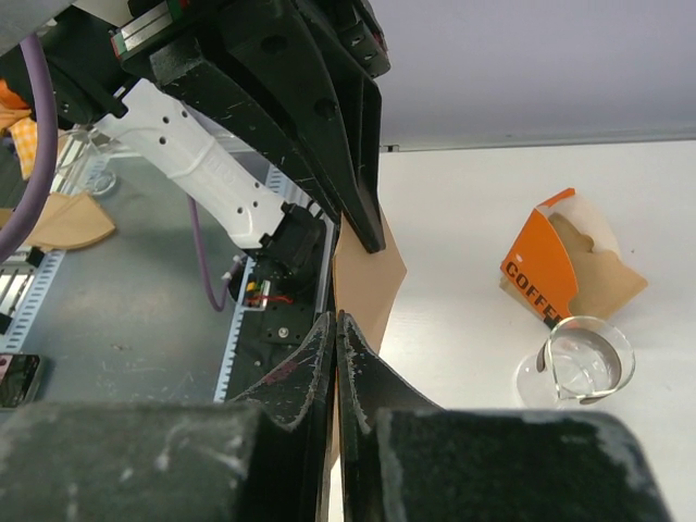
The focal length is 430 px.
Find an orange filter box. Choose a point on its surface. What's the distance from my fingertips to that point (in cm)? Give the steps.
Where the fingertips would meet: pixel (337, 322), depth ≈ 14.9 cm
Orange filter box: pixel (563, 269), depth ≈ 45.5 cm
Forward = object depth - fingertip depth = 45.5 - 14.9 = 30.6 cm
Right of the fingertips ≈ 23.6 cm
Down from the fingertips ≈ -1.5 cm
Straight-line distance = √(forward² + right² + down²) = √(30.6² + 23.6² + (-1.5)²) = 38.7 cm
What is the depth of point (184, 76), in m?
0.129
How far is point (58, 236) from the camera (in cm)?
72.2
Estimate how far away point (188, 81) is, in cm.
13.1
